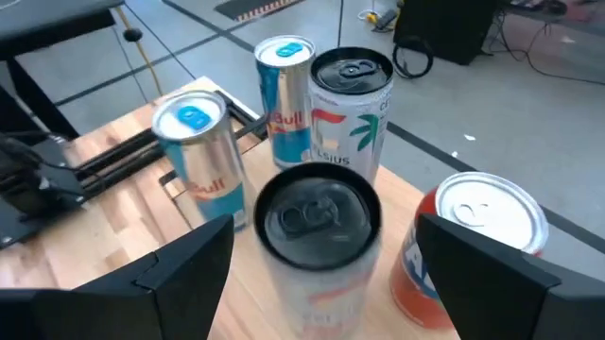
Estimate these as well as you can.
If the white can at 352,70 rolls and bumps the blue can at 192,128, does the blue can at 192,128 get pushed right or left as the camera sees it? left
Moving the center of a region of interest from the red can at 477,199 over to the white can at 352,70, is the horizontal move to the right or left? left
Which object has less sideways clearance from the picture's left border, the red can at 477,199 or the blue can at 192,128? the blue can
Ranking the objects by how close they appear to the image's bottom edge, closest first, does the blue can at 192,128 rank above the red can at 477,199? no
